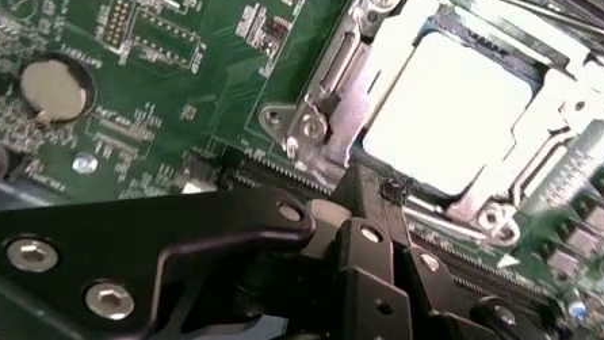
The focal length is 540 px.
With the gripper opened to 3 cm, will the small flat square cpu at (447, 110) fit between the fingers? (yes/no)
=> no
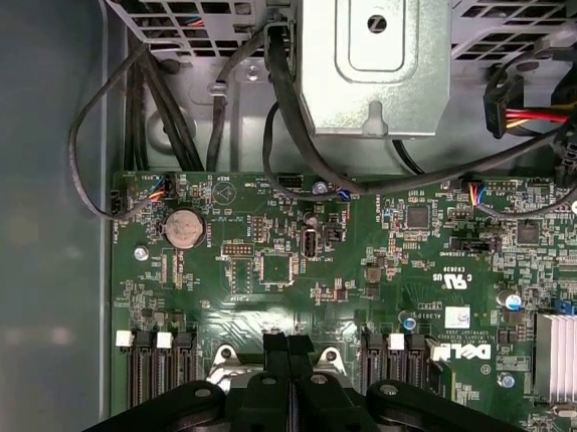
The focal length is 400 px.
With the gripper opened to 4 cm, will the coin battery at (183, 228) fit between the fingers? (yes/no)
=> yes
